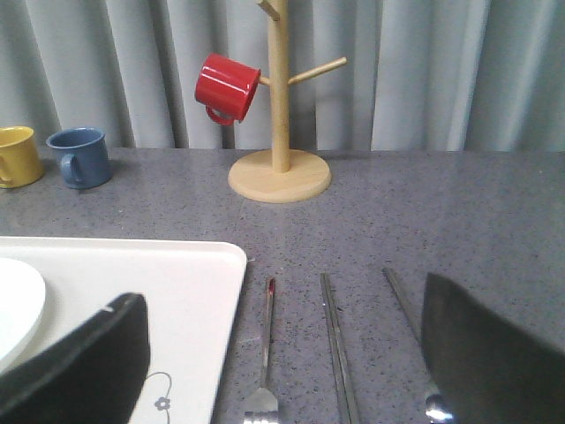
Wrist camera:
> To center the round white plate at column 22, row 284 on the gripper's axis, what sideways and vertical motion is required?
25.6cm left / 15.5cm down
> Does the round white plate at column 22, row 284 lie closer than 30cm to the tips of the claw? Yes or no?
No
